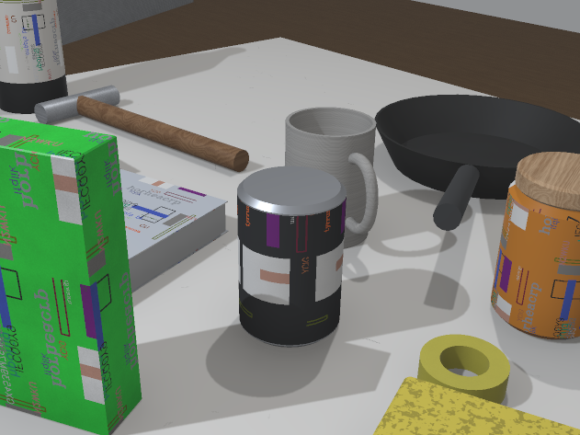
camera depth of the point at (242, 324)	521 mm
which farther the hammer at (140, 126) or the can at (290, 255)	the hammer
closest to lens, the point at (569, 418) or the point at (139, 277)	the point at (569, 418)
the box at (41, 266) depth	387 mm
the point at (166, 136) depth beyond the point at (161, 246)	242 mm
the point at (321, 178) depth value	497 mm
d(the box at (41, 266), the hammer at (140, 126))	487 mm
